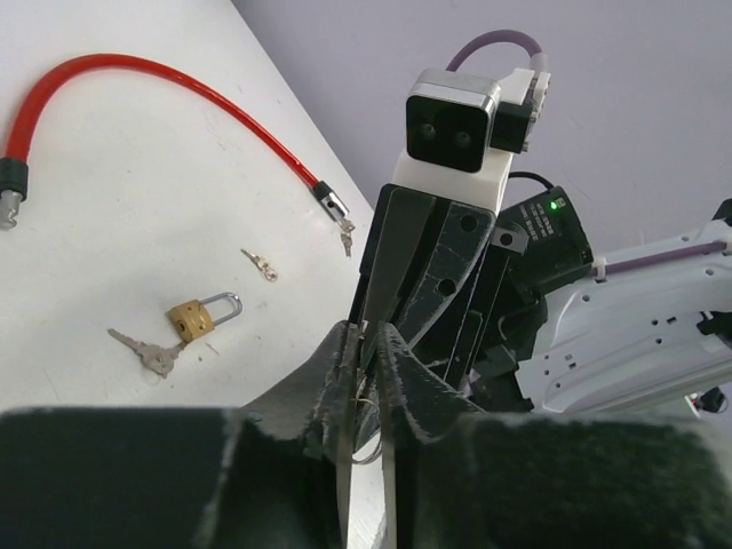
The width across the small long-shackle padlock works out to 26 millimetres.
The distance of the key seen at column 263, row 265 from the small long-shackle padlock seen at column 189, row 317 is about 134 millimetres.
